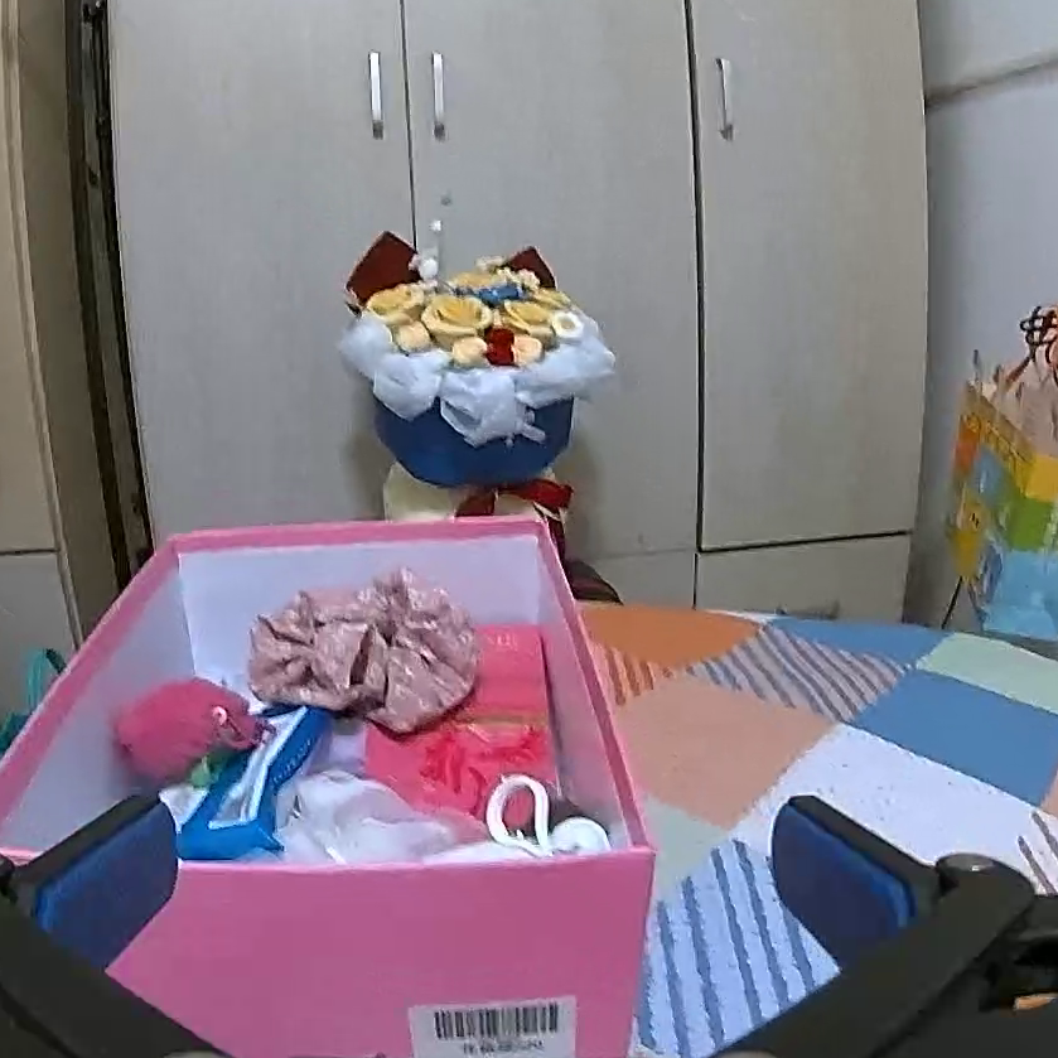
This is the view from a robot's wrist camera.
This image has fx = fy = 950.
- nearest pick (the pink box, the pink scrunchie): The pink box
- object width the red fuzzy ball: 39 mm
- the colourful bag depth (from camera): 809 mm
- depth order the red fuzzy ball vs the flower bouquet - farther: The flower bouquet
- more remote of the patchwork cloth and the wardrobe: The wardrobe
